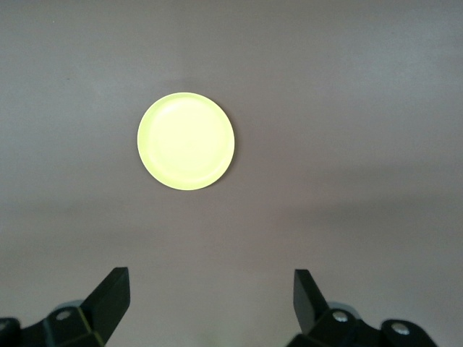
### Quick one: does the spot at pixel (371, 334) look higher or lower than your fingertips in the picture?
lower

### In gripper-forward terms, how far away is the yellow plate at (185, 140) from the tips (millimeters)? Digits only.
394

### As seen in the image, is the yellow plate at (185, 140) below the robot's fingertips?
no

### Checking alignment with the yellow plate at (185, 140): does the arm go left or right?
left

